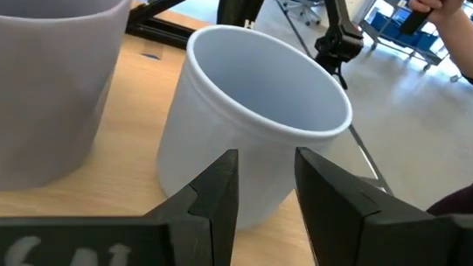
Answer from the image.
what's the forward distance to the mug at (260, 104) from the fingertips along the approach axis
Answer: Looking down the gripper's axis, the fingertips are behind the mug at (260, 104) by 0.085 metres.
